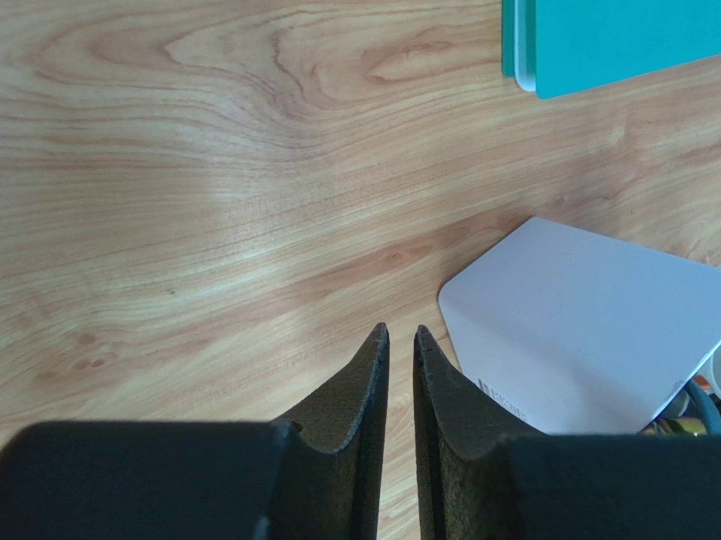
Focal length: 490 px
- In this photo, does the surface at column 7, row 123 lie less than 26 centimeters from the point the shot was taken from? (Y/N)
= Y
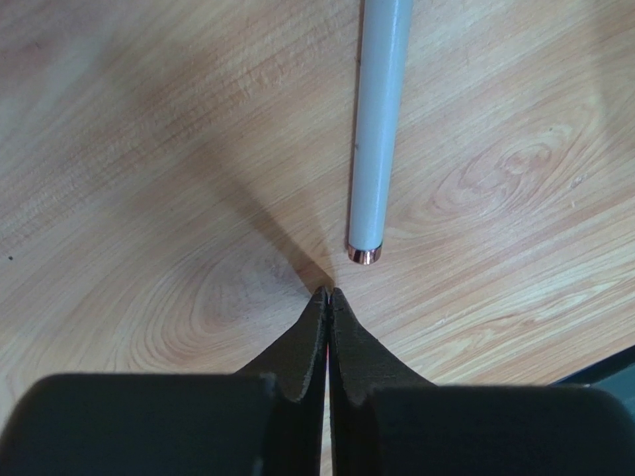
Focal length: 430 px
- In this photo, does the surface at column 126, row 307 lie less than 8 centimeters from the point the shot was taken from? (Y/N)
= N
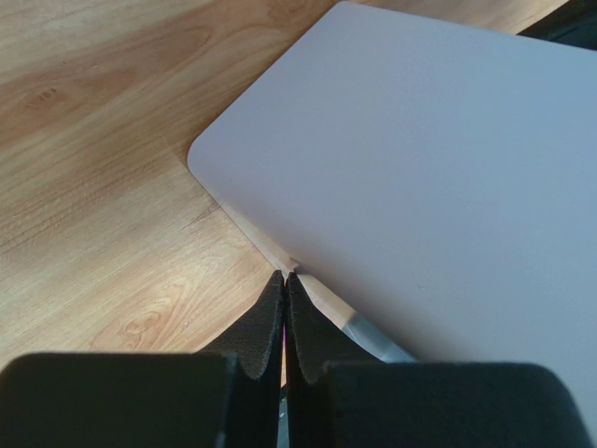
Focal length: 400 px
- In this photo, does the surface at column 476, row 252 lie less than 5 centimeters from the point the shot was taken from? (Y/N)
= N
